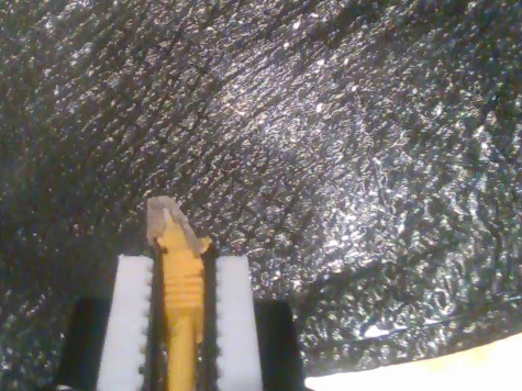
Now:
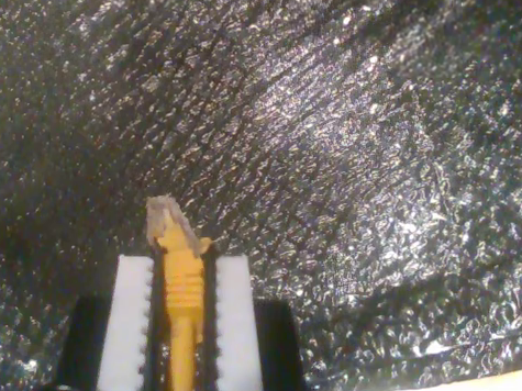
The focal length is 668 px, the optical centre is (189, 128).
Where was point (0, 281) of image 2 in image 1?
out of view
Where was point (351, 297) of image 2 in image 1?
[296, 282]
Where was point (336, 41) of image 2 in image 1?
[286, 44]
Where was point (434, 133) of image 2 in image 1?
[374, 131]
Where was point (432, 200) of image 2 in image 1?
[371, 192]
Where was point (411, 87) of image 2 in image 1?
[354, 88]
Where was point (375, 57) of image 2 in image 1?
[321, 60]
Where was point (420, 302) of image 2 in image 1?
[359, 288]
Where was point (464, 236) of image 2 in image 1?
[400, 226]
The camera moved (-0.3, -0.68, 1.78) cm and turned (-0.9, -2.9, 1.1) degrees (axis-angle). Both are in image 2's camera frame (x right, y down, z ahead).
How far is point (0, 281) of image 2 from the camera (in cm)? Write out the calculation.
Same point in image 1: out of view, so can't triangulate
Estimated depth ≈ 29.9 cm
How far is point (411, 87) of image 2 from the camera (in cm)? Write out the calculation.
Same point in image 1: (354, 88)
Lens distortion: small
With the camera's turn undone = (354, 88) rotated by (0.9, 2.9, -1.1) degrees = (390, 73)
Disparity in x = 390 - 411 = -21 px
Pixels from centre = 390 - 189 = 201 px
Depth = (focal length * move right - pixels from centre * move ahead) / disparity = (668 * (-0.3) - 201 * 1.78) / (-21) = (-200.4 - 357.78) / (-21) = -558.18 / (-21) = 26.6 cm
